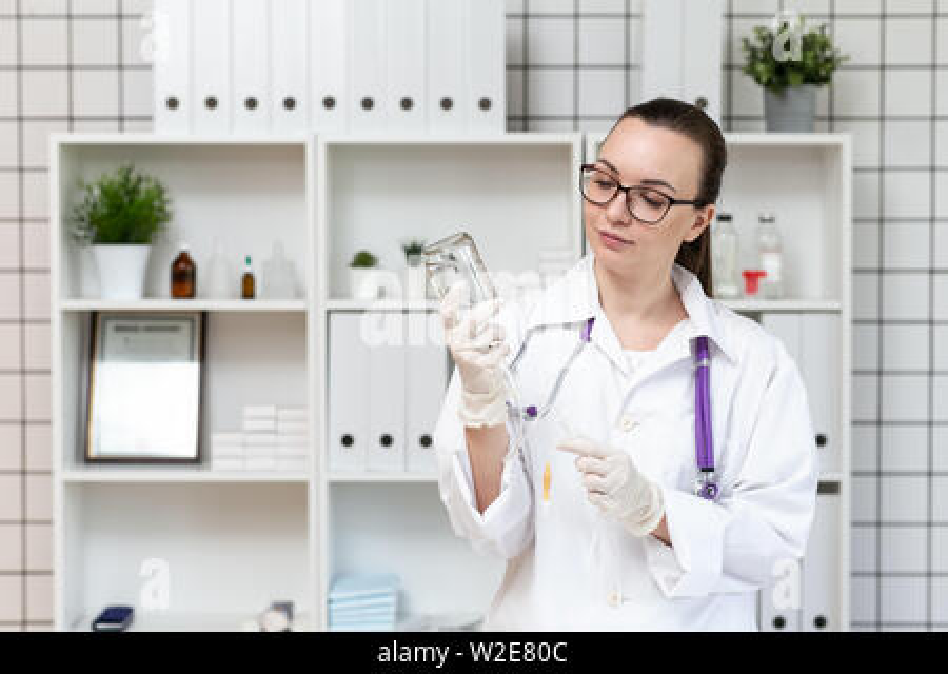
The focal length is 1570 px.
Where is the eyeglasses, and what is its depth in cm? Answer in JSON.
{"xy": [635, 196], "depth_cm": 177.6}
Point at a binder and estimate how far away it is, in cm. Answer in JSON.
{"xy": [424, 392], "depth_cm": 318.4}
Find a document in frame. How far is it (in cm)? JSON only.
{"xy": [144, 388], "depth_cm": 343.0}
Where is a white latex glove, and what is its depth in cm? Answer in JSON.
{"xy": [477, 357], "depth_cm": 177.9}
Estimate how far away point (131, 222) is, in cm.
329.7
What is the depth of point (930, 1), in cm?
280.2
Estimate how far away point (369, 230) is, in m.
3.361
